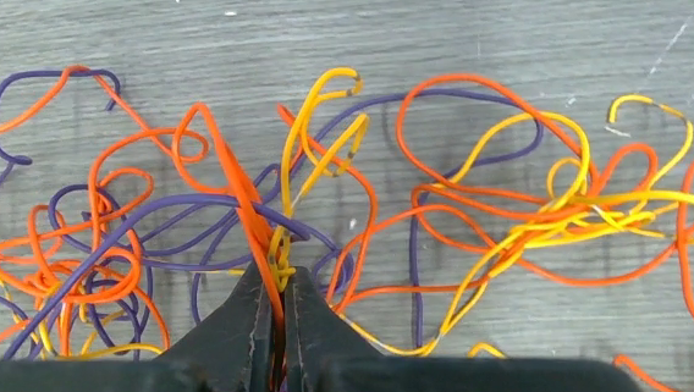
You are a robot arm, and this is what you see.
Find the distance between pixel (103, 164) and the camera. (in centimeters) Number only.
19.3
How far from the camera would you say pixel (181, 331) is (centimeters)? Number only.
18.8
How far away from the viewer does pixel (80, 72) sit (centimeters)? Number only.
19.4
